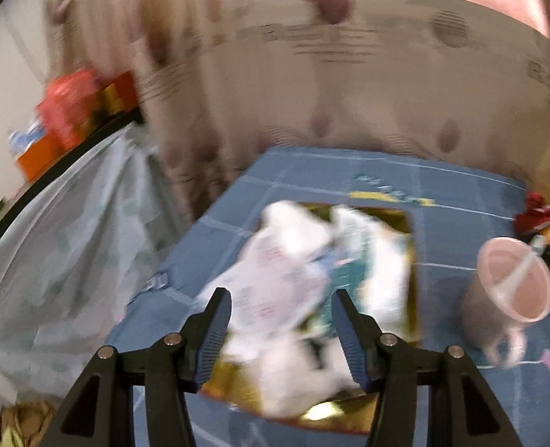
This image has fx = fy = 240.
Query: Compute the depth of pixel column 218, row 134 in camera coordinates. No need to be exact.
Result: It's 21 in away.
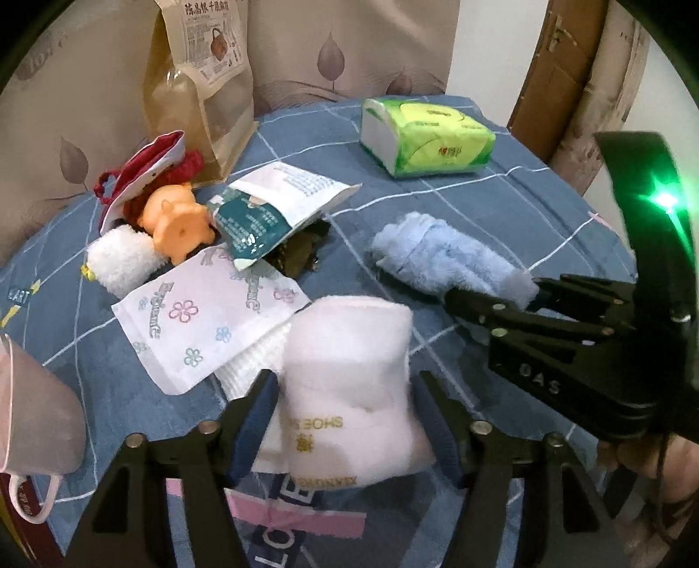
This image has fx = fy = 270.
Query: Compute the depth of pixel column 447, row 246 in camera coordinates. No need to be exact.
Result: It's 6 in away.
